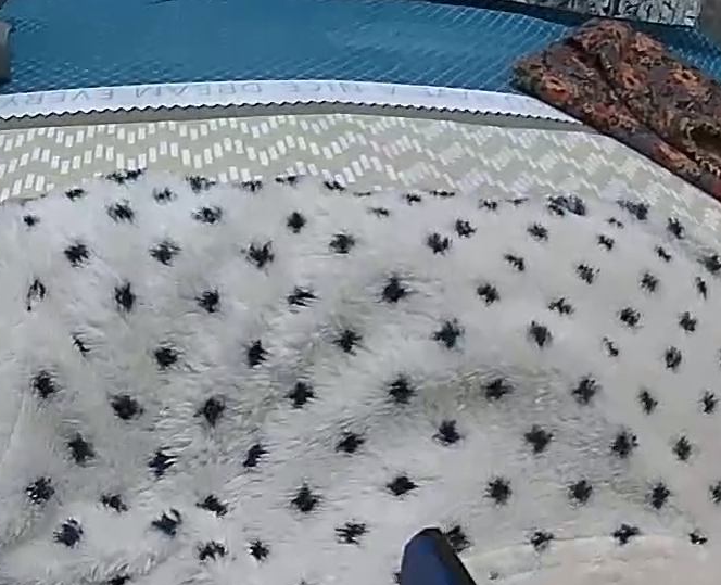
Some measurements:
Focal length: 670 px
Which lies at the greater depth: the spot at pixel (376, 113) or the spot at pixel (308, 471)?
Of the spot at pixel (376, 113) and the spot at pixel (308, 471), the one farther from the camera is the spot at pixel (376, 113).

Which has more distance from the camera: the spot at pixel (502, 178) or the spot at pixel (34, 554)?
Comparing the spot at pixel (502, 178) and the spot at pixel (34, 554), the more distant object is the spot at pixel (502, 178).

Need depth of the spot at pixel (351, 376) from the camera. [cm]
The range from the camera to the spot at pixel (351, 376) is 20.5 cm.

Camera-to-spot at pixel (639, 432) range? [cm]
The camera sees the spot at pixel (639, 432) at a depth of 21.1 cm.

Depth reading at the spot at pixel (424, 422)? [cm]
Relative to the camera, the spot at pixel (424, 422) sits at a depth of 20.4 cm.

